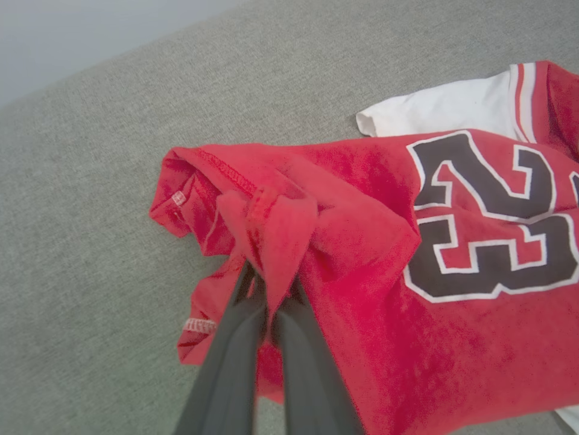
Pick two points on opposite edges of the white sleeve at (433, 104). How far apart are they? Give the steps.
Actual size: about 9.6 cm
Edge pixels: (374, 104), (510, 104)
Apparent size = 510 - 374 = 136 px
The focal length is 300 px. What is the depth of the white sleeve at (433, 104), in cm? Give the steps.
Depth = focal length * actual size / apparent size = 300 * 9.6 / 136 = 21.2 cm
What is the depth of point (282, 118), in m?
0.200
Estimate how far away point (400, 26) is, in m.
0.238
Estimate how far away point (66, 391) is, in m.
0.144
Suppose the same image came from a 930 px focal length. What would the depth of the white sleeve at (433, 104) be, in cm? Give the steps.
Depth = focal length * actual size / apparent size = 930 * 9.6 / 136 = 65.6 cm
